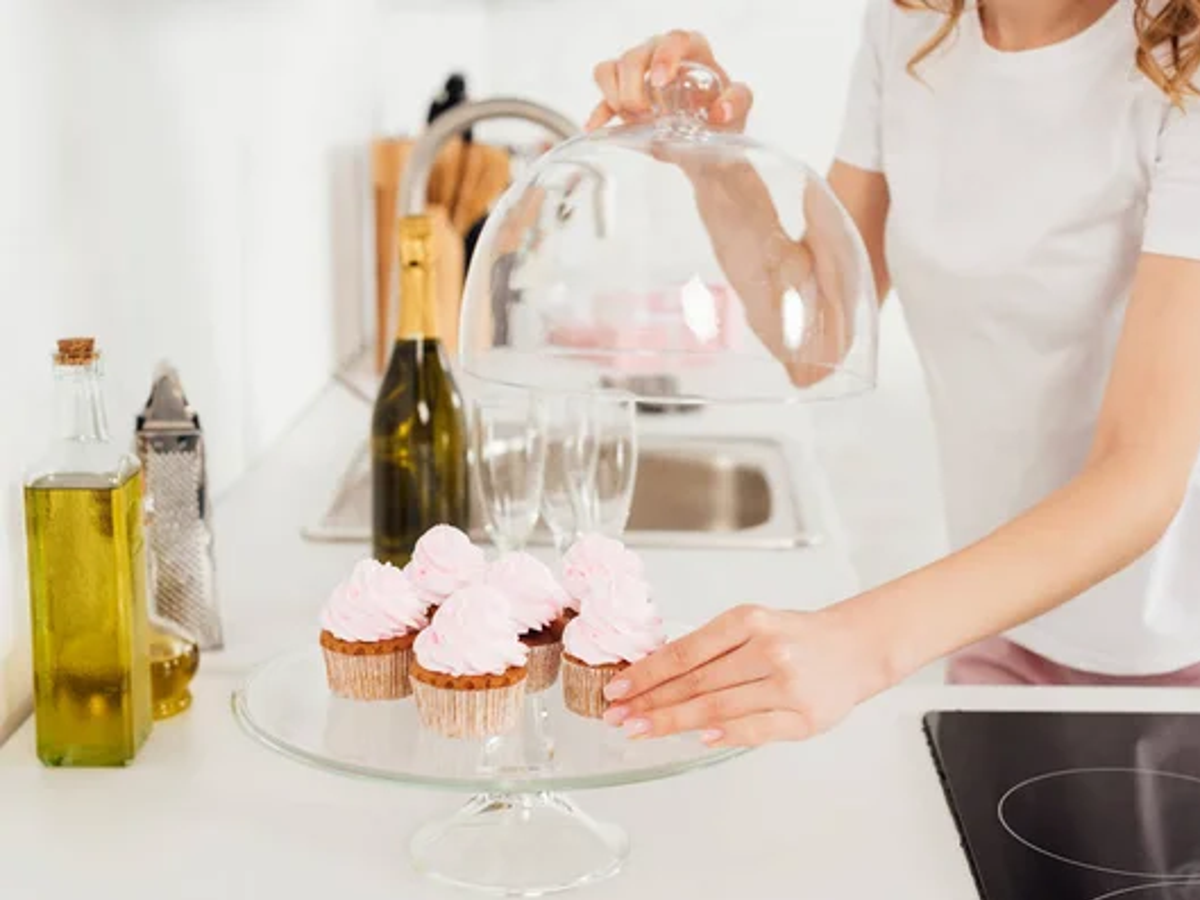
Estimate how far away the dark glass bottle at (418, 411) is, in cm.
153.5
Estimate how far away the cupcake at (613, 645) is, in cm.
101.7
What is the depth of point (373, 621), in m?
1.048
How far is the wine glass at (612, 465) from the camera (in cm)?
153.9
